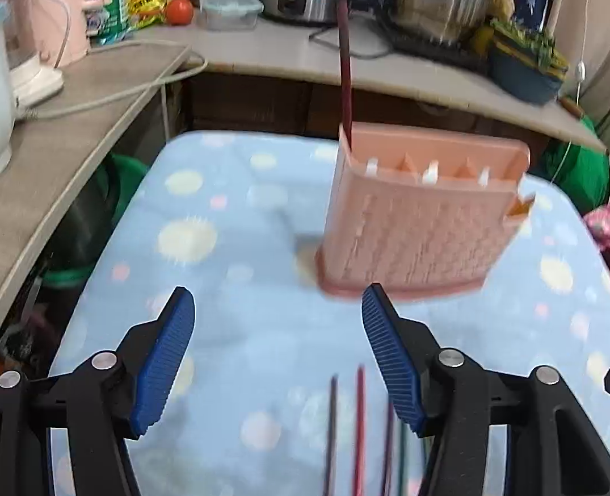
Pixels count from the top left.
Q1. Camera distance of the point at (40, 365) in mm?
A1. ~410 mm.

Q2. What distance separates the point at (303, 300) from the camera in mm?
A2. ~322 mm.

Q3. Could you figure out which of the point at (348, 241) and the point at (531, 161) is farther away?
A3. The point at (531, 161).

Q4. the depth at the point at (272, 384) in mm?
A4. ~267 mm.

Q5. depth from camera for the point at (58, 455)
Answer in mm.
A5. ~188 mm.

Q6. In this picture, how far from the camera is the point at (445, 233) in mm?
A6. ~265 mm.

